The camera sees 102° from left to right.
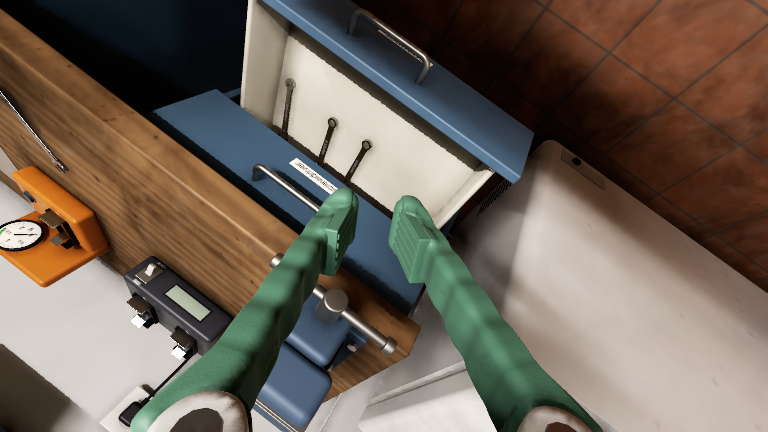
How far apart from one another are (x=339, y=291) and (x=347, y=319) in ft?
0.09

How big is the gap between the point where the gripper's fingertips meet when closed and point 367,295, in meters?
0.24

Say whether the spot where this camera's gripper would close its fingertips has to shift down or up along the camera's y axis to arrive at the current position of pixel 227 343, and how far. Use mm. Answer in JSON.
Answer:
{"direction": "down", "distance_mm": 31}

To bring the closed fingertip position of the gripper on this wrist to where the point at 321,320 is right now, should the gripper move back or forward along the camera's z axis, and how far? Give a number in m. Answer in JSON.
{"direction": "forward", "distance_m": 0.121}

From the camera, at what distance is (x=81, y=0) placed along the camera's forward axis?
67.2 cm

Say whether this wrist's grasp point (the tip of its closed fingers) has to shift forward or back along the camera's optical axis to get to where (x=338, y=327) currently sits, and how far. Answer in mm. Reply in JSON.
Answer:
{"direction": "forward", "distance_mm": 132}

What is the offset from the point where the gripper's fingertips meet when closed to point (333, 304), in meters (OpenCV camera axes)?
(-0.040, 0.078, 0.105)

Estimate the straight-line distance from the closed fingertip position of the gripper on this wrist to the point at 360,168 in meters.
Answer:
0.52

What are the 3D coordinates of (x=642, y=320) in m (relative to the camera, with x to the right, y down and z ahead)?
(0.485, 0.196, 0.588)

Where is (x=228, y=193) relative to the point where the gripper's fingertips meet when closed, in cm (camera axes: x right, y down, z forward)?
(-19.3, -3.0, 22.3)

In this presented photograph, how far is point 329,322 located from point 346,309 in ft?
0.08

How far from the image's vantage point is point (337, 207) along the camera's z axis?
15.4cm

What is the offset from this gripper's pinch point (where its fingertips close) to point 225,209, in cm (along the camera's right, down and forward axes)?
(-18.9, -0.9, 20.9)

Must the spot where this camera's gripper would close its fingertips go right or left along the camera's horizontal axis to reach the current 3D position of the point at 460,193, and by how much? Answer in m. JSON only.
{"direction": "right", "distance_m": 0.138}

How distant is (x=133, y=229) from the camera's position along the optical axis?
0.57m

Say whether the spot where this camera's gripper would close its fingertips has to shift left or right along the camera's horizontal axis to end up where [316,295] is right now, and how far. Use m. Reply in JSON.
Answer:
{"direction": "left", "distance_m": 0.057}

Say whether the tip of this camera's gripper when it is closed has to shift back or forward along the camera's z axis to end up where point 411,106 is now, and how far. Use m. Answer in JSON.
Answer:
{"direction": "forward", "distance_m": 0.241}

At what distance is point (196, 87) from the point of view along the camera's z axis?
108.0cm

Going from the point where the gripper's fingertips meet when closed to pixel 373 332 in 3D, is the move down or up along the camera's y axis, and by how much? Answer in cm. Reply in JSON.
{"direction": "down", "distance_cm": 10.6}

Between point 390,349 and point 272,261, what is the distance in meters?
0.13
